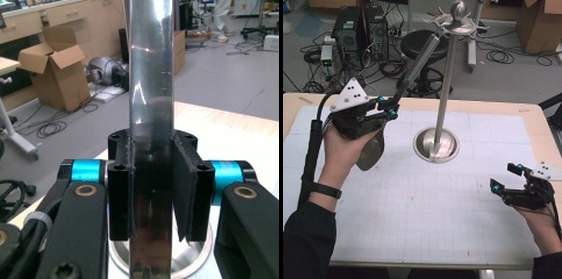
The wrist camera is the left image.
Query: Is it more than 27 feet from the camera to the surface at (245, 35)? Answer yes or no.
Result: No.
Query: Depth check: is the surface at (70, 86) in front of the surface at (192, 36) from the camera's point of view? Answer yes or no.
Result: Yes.
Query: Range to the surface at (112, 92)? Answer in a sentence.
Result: Relative to the camera, the surface at (112, 92) sits at a depth of 7.8 feet.
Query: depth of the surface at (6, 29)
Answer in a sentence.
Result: The camera is separated from the surface at (6, 29) by 6.9 feet.
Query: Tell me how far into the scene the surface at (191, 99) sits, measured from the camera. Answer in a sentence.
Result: The estimated depth of the surface at (191, 99) from the camera is 7.3 feet.
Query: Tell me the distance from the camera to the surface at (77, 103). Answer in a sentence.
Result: The surface at (77, 103) sits 7.3 feet from the camera.
